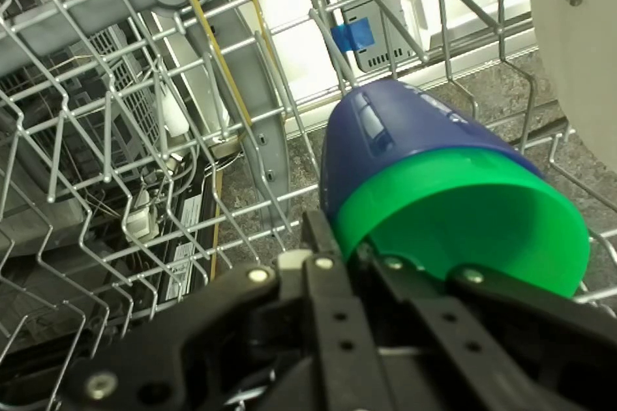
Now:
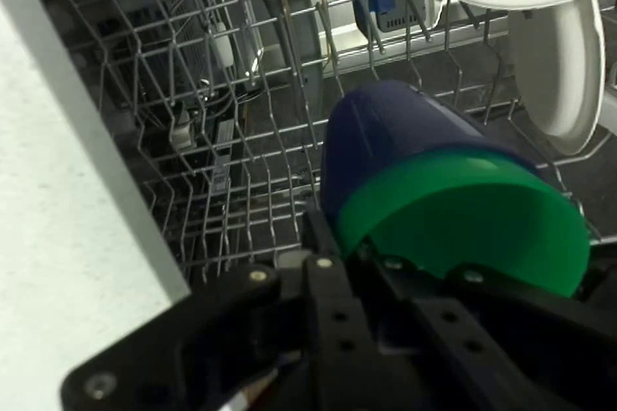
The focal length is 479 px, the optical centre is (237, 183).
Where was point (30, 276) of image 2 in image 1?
out of view
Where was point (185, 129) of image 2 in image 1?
[142, 213]
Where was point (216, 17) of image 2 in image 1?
[123, 69]
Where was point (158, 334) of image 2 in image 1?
on the gripper
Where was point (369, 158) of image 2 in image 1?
moved
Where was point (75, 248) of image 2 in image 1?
out of view
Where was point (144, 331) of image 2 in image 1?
on the gripper
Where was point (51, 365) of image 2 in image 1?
out of view
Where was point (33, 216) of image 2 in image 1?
out of view
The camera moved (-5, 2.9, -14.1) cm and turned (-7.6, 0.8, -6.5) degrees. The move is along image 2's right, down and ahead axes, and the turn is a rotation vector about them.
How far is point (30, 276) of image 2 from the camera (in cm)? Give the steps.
Match in image 1: out of view, so can't triangulate
Estimated depth ≈ 24.2 cm
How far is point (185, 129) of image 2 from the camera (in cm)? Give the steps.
Match in image 1: (142, 213)
Lens distortion: small
Without the rotation = (142, 213) rotated by (7.6, -0.8, 6.5) degrees = (136, 138)
Parallax in x = 136 − 185 = -49 px
Pixels from centre = 136 − 237 = -101 px
Depth = (focal length × move right − pixels from centre × move ahead) / parallax = (479 × (-5) − (-101) × (-14.1)) / (-49) = (-2395 − 1424.1) / (-49) = -3819.1 / (-49) = 77.9 cm
